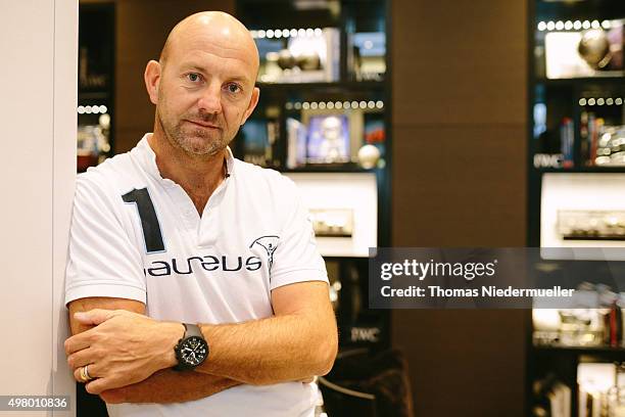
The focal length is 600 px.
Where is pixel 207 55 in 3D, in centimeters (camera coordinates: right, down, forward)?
(-22, -32, 127)

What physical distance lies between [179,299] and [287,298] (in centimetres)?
23

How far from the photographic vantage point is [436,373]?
3170mm

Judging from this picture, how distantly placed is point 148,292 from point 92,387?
23 centimetres

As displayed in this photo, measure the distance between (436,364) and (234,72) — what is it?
2.34m

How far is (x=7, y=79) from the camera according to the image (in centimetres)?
109

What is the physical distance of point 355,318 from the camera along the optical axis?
134 inches

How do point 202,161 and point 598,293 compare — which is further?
point 598,293

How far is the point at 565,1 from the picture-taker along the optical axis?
3.22m

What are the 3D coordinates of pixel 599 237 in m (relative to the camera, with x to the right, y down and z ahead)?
(1.53, 0.15, 3.21)

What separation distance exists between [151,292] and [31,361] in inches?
10.0

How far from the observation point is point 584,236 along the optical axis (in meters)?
3.22

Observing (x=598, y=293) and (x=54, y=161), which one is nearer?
(x=54, y=161)

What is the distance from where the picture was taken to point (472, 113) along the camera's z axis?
124 inches

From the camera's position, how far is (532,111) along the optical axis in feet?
10.2

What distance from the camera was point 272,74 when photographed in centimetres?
361

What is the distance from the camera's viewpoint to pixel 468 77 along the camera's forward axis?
10.3ft

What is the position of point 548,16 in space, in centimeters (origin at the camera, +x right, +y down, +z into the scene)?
(133, -107, 339)

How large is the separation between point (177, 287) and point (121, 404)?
0.26 m

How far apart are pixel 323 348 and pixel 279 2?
2584 millimetres

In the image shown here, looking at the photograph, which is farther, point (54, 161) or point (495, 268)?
point (495, 268)
